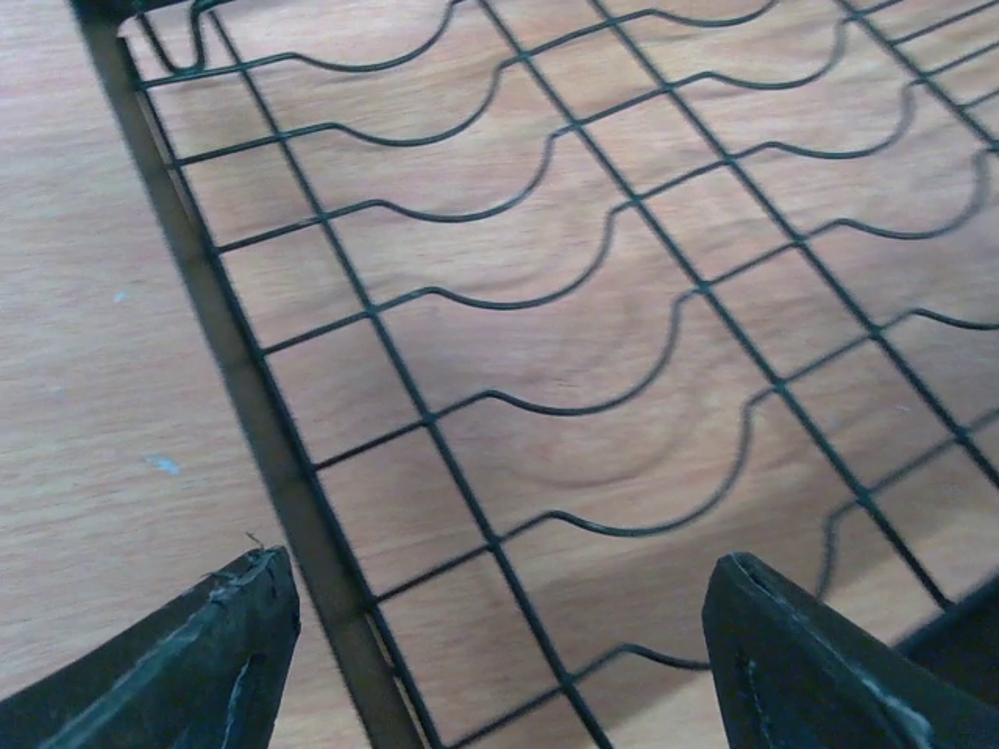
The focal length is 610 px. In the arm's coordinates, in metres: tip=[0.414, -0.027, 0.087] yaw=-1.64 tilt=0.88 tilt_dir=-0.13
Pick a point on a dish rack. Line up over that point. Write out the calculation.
Dish rack: at (397, 717)
Spot straight below the gripper: (480, 612)
Error right in the image: about -0.020 m
Error up in the image: about -0.025 m
Image right, in the arm's axes = (cos(yaw), sin(yaw)) = (cos(-1.64), sin(-1.64)) = (-0.069, -0.998)
Image up, in the arm's axes = (-sin(yaw), cos(yaw)) = (0.998, -0.069)
Move = error right * image right + error up * image up = -0.020 * (-0.069, -0.998) + (-0.025) * (0.998, -0.069) = (-0.024, 0.022) m
Goal = tip + move = (0.414, -0.027) + (-0.024, 0.022) = (0.390, -0.005) m
Length of the move = sqrt((-0.024)^2 + 0.022^2) = 0.033 m
Lined up before moving (within 0.02 m)? 0.033 >= 0.02, so no
